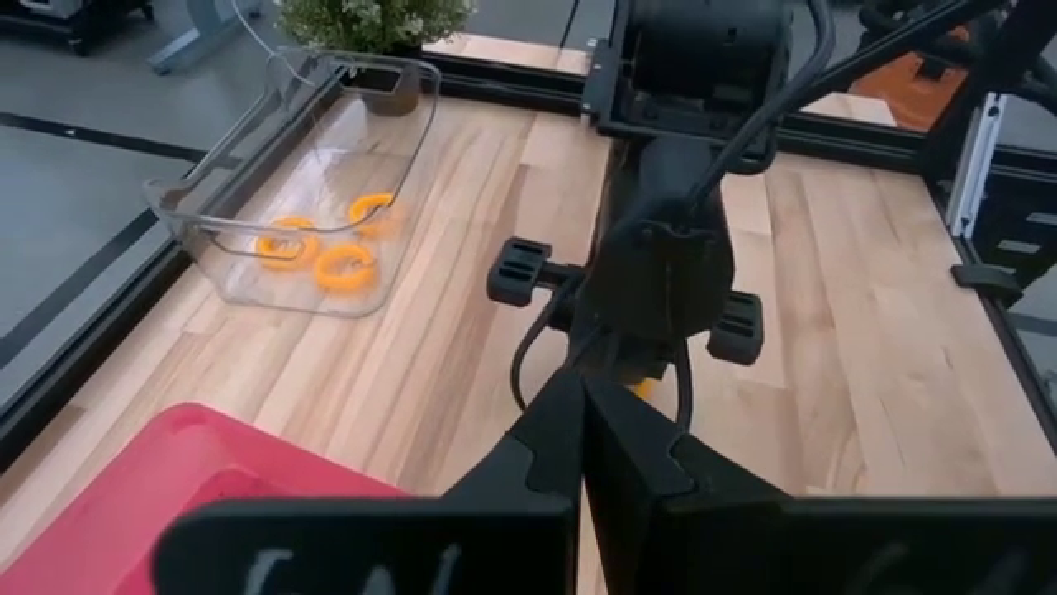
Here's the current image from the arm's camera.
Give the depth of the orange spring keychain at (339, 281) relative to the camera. 464 mm
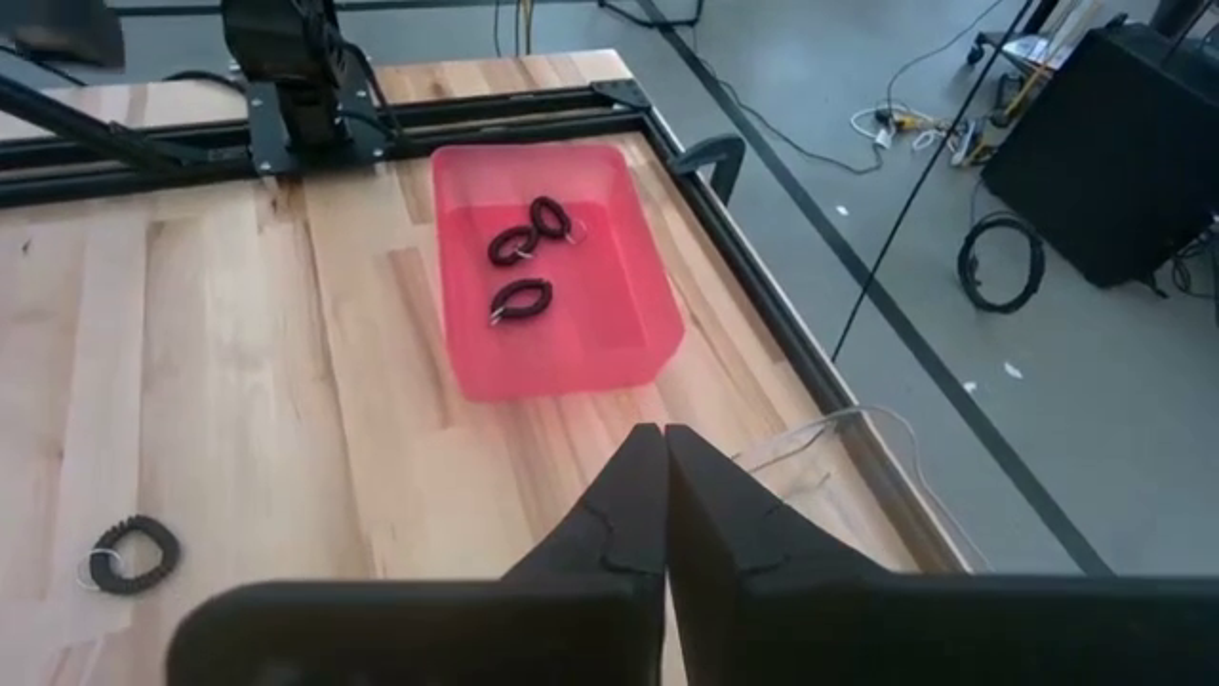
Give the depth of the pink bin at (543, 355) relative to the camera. 544 mm
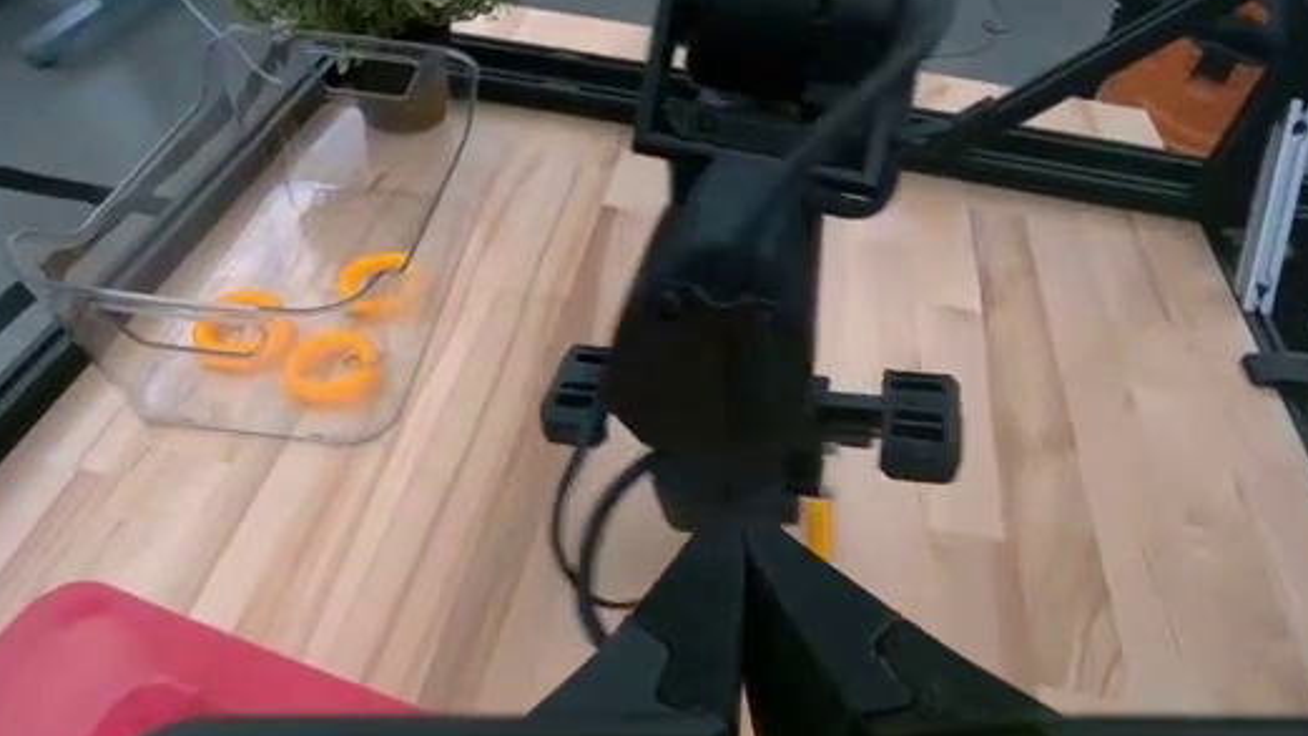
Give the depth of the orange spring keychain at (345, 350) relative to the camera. 478 mm
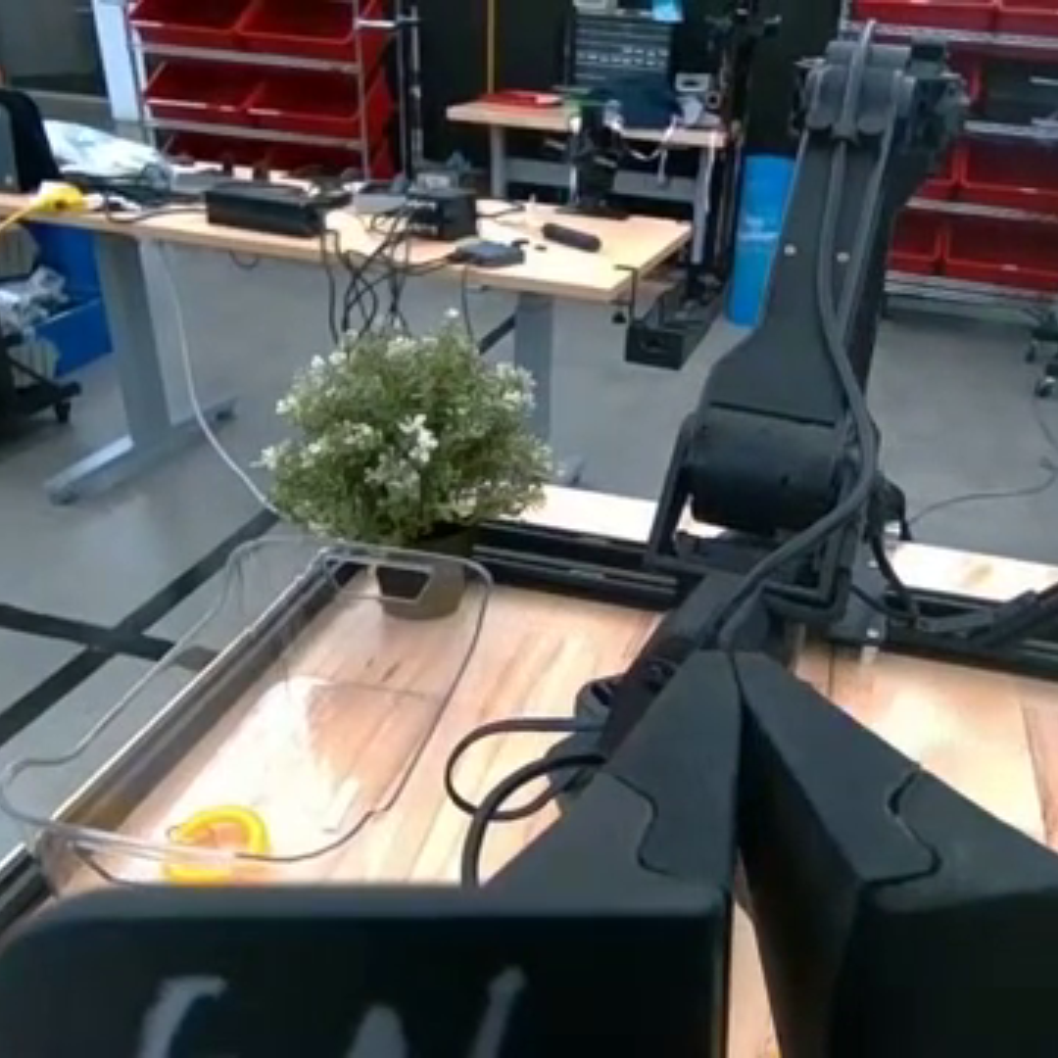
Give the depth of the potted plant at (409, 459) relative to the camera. 620 mm
